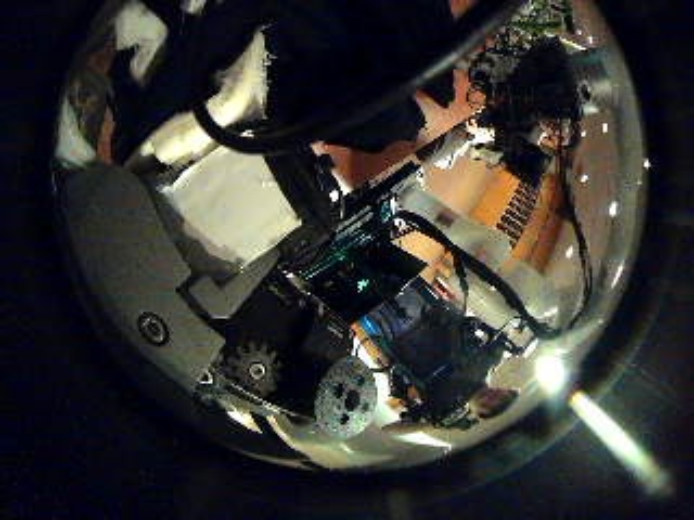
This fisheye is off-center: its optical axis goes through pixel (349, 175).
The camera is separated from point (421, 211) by 15.8 inches.
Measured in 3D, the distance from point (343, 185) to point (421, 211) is 9.8 inches.
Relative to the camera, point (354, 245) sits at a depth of 17.9 inches.
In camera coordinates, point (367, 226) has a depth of 17.5 inches.
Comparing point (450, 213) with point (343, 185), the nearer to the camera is point (343, 185).
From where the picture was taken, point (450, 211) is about 14.4 inches away.
